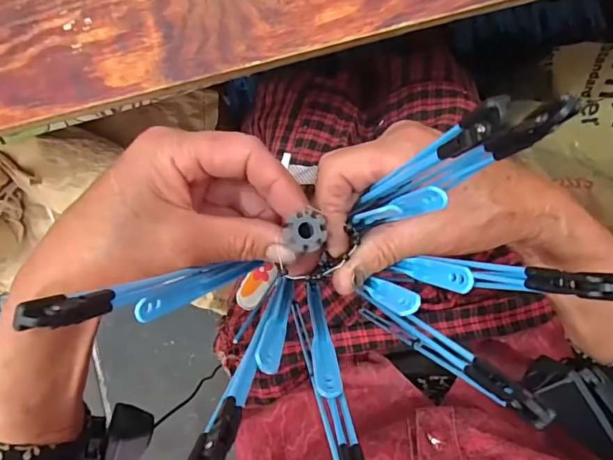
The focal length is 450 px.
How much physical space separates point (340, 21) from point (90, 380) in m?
1.137

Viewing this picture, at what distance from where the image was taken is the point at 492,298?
422 millimetres

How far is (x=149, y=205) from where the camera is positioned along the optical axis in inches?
8.38

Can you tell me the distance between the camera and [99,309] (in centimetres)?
14.9

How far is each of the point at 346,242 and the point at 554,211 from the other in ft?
0.372

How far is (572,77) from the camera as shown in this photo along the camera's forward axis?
72.0 centimetres

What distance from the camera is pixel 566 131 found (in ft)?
2.044

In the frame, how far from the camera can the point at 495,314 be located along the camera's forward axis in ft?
1.380

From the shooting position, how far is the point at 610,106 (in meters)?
0.560

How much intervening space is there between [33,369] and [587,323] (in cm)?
31.7

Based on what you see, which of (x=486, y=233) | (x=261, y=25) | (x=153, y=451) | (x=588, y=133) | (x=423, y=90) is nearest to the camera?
(x=486, y=233)

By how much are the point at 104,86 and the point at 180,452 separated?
1052 mm

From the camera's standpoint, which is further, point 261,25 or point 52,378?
point 261,25

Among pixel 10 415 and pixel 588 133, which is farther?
pixel 588 133

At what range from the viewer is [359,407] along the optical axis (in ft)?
1.257

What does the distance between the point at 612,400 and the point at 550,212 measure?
133 millimetres

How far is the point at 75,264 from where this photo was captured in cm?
21.3

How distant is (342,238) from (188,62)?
0.153 metres

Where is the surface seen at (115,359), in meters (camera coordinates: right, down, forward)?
(-0.483, 0.326, 1.148)

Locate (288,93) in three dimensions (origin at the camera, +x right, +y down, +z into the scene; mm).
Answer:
(-21, -159, 528)

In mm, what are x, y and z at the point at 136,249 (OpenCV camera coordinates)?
(-79, 9, 211)

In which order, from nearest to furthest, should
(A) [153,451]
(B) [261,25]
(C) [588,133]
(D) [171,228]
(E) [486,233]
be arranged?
(D) [171,228] < (E) [486,233] < (B) [261,25] < (C) [588,133] < (A) [153,451]

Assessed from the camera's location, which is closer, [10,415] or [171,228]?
[171,228]
